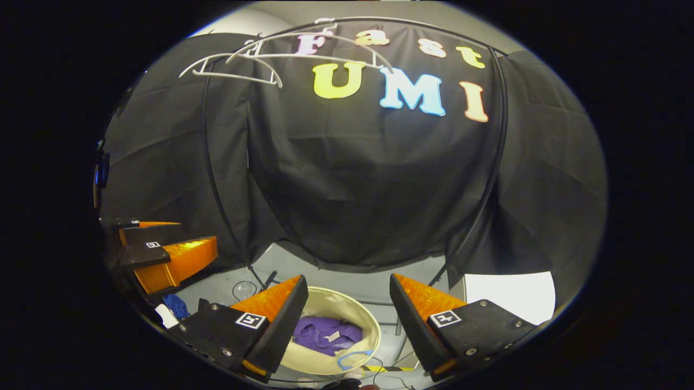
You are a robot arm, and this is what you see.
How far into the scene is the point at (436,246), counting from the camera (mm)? About 1084 mm from the camera.
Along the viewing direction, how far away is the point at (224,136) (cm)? It's 72.2 cm away.
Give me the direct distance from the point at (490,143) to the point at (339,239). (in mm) Straight line: 1110 mm.
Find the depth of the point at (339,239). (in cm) 103.1 cm from the camera.
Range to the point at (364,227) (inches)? About 38.3 in.
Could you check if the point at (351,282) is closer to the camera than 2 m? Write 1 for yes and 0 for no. 1
